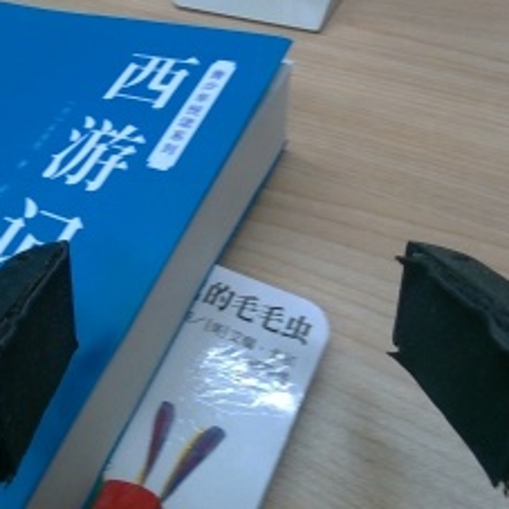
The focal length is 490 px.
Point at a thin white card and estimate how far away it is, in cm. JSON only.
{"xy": [225, 409], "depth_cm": 12.9}
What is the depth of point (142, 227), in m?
0.125
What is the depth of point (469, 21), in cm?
21.0
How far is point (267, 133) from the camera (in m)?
0.162
